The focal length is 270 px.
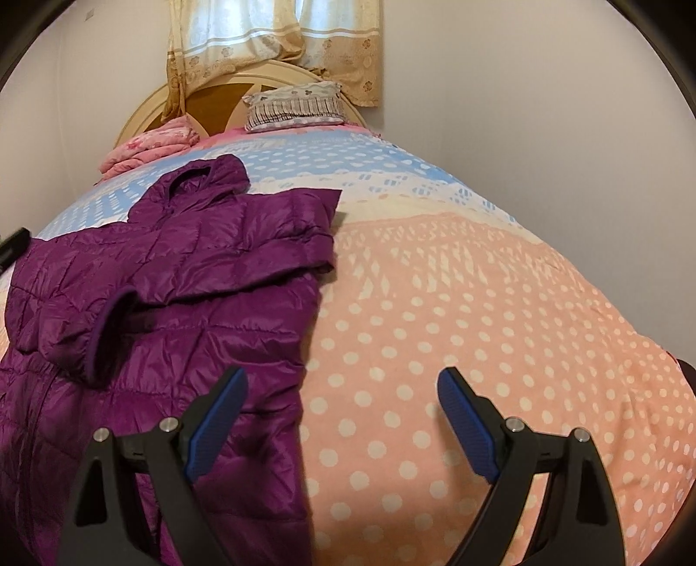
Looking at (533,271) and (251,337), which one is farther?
(533,271)

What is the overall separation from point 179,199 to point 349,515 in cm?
52.4

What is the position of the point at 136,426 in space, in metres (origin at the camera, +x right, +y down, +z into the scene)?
(-0.120, 0.075, 0.109)

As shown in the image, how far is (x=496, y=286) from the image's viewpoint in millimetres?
222

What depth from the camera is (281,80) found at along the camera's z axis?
1.220 metres

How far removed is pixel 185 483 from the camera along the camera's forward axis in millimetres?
45

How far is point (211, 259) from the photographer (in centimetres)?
23.1

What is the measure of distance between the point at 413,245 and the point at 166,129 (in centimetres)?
159.0

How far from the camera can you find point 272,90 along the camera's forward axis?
1.219 m

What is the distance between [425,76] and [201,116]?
5.039ft

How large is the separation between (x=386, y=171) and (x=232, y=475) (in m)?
0.545

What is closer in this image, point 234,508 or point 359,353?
point 234,508

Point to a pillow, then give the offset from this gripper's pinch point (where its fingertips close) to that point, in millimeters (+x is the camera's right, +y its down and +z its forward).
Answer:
(296, 106), offset (-249, -1117, 1077)

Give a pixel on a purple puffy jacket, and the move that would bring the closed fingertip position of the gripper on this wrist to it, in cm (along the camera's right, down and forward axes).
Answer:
(182, 283), offset (-13.9, -5.0, 7.6)

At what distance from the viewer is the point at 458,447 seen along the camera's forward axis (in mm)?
119

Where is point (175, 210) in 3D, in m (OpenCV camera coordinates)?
(-0.262, -0.142, 0.351)

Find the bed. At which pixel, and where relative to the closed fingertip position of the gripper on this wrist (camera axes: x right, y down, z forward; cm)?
(435,304), offset (7.4, -3.2, 7.4)

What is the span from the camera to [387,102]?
144.2cm

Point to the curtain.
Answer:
(270, 39)

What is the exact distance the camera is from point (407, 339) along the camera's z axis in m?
0.177

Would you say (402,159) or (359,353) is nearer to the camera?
(359,353)
